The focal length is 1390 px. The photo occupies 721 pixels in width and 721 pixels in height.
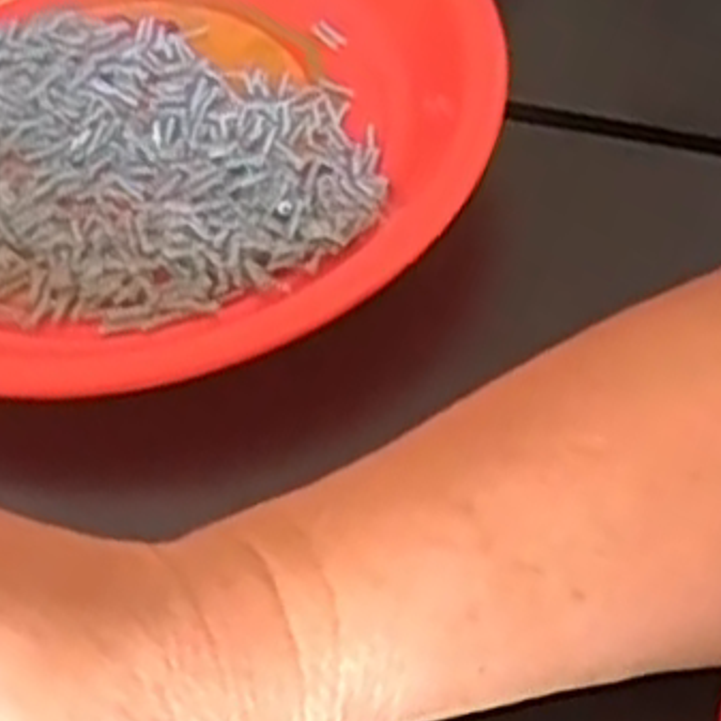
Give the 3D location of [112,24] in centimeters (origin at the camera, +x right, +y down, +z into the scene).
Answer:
(-8.1, -10.9, 45.7)

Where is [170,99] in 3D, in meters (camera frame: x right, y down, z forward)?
(-0.058, -0.079, 0.427)

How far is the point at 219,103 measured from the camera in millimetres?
428

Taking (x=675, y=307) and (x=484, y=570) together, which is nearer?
(x=484, y=570)

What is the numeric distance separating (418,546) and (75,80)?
0.244m

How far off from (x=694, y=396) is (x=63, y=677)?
0.472ft

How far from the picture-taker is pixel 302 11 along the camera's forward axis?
0.461m

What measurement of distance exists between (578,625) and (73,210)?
208mm

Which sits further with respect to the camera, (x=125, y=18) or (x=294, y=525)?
(x=125, y=18)

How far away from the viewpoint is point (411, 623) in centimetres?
24.3

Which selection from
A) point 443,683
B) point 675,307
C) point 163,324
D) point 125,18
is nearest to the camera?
point 443,683

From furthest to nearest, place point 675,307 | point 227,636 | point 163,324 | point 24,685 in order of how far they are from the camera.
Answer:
point 163,324
point 675,307
point 227,636
point 24,685

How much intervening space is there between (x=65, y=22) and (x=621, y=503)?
10.64 inches

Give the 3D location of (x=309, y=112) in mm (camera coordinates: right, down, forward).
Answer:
(-16, -75, 428)

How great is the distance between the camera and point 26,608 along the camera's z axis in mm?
198

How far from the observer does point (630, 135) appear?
0.442 metres

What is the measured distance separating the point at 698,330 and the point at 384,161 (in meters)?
0.144

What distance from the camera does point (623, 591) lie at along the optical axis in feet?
0.874

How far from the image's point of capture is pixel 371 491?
0.259m

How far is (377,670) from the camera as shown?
239mm

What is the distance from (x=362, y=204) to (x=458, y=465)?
151 millimetres

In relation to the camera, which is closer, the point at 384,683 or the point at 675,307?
the point at 384,683

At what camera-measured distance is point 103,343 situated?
37.2cm
